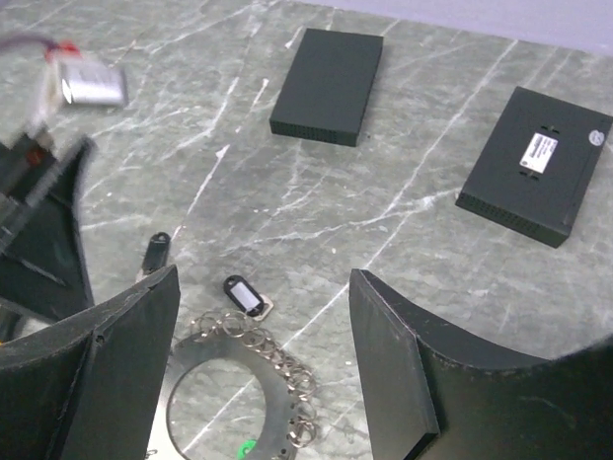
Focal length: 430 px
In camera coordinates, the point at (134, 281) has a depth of 421 mm.
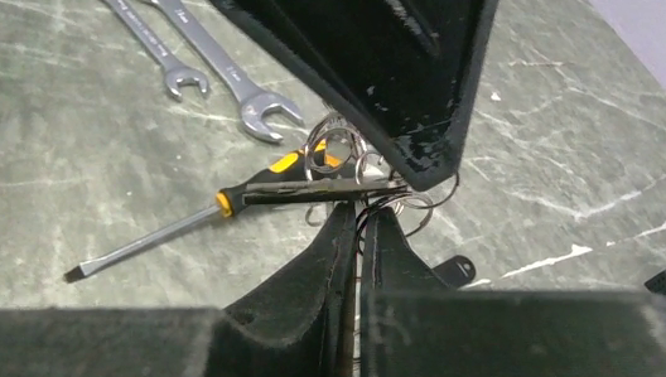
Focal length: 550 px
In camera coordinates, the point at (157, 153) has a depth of 408 mm.
